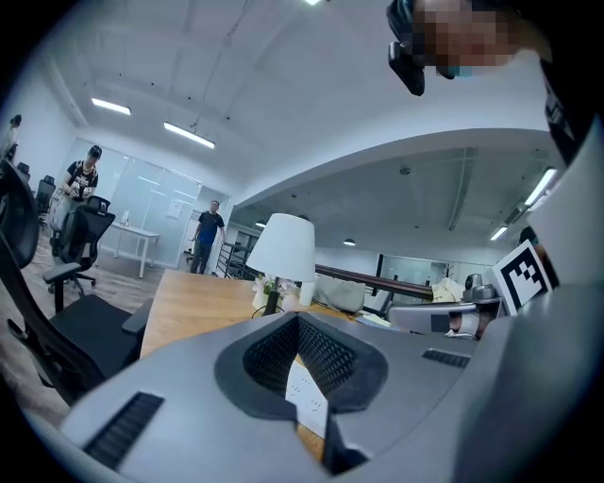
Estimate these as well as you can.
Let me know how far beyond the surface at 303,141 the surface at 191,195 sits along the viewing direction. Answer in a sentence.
Seen from the camera, the surface at 191,195 lies further off than the surface at 303,141 by about 0.98m.
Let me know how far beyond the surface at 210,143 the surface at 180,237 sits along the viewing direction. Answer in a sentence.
Seen from the camera, the surface at 180,237 lies further off than the surface at 210,143 by about 0.76m.
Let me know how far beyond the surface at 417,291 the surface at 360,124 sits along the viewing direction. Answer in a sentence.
Seen from the camera, the surface at 360,124 lies further off than the surface at 417,291 by about 0.64m.
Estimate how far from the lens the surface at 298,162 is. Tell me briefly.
From the lens, the surface at 298,162 is about 2.02m away.
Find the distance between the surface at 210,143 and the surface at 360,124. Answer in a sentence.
A string stretched from the surface at 210,143 to the surface at 360,124 would measure 2.83m.
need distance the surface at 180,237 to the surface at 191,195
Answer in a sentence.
A string stretched from the surface at 180,237 to the surface at 191,195 would measure 1.13m.
